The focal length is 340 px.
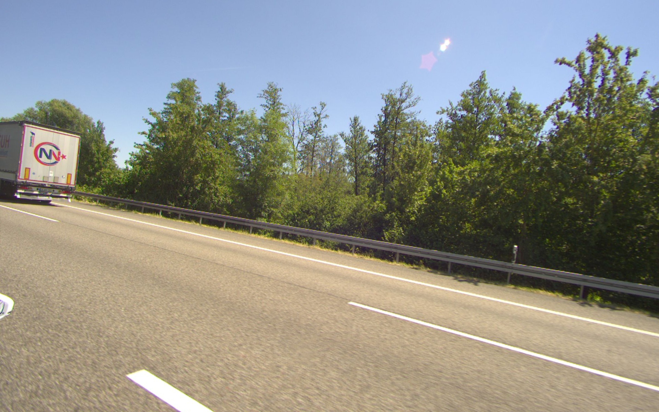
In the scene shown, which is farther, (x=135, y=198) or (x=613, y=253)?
(x=135, y=198)

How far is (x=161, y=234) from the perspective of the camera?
1263cm

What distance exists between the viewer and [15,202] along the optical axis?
18396 millimetres

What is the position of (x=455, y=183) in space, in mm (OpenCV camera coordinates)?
(5438, -1322, 14771)

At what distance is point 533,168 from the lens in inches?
500

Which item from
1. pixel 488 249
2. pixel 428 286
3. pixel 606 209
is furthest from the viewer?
pixel 488 249

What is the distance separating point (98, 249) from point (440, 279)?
9.35 m

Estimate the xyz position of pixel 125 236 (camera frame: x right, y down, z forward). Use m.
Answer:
(-6.49, 0.65, 10.68)

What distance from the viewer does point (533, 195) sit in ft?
39.9

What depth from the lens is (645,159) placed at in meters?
10.5

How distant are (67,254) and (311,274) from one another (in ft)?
17.1

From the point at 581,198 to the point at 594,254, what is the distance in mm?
2640

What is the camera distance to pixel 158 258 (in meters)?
7.83

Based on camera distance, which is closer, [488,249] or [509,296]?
[509,296]

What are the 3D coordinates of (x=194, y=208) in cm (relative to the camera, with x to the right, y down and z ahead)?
(-953, -45, 2369)

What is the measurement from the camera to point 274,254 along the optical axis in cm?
1128

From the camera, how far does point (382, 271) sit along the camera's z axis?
35.1 ft

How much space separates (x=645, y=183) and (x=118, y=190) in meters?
34.0

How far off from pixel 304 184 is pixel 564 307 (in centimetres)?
2791

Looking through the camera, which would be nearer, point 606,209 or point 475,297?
point 475,297

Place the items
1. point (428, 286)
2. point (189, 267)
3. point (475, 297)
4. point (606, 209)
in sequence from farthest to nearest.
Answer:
point (606, 209) > point (428, 286) > point (475, 297) > point (189, 267)

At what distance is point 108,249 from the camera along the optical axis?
324 inches

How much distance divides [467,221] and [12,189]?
22.8 meters
